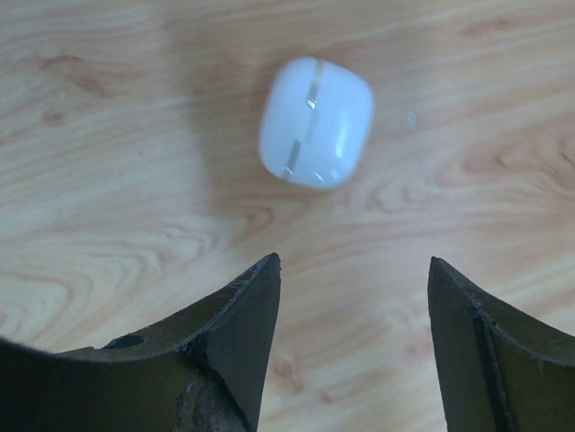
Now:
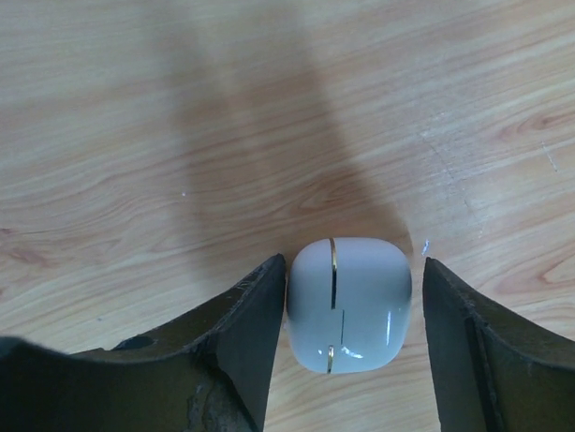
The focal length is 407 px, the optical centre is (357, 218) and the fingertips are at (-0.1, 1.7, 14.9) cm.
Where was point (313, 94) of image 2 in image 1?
out of view
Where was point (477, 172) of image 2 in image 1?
[450, 58]
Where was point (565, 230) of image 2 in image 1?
[515, 118]
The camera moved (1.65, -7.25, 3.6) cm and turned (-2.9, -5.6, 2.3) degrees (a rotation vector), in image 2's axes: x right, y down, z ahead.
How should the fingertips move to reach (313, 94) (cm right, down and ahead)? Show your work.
Match in image 1: out of view, so can't triangulate
Depth ~ 13.1 cm
Right of the camera = (x - centre x) * depth / focal length = (313 - 357) * 13.1 / 407 = -1.4 cm
Down from the camera = (y - centre y) * depth / focal length = (94 - 218) * 13.1 / 407 = -4.0 cm
From the fingertips = (right, down, depth) - fingertips = (-1.4, -4.0, 13.1) - (-0.1, 1.7, 14.9) = (-1.3, -5.7, -1.8) cm
Between the fingers? no
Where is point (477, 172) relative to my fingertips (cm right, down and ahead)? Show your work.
Match in image 1: (450, 58)
Lens distortion: small
Without the rotation = (450, 58) rotated by (2.9, 5.6, -2.3) degrees = (488, 24)
Shift in y = 24 - 172 = -148 px
Pixels from centre = 24 - 218 = -194 px
Depth = (focal length * move down - pixels from centre * move ahead) / shift = (407 * (-7.25) - (-194) * 3.6) / (-148) = (-2950.75 - (-698.4)) / (-148) = -2252.35 / (-148) = 15.2 cm
Right of the camera = (x - centre x) * depth / focal length = (477 - 357) * 15.2 / 407 = 4.5 cm
Down from the camera = (y - centre y) * depth / focal length = (172 - 218) * 15.2 / 407 = -1.7 cm
From the fingertips = (right, down, depth) - fingertips = (4.5, -1.7, 15.2) - (-0.1, 1.7, 14.9) = (4.6, -3.4, 0.3) cm
Between the fingers? no
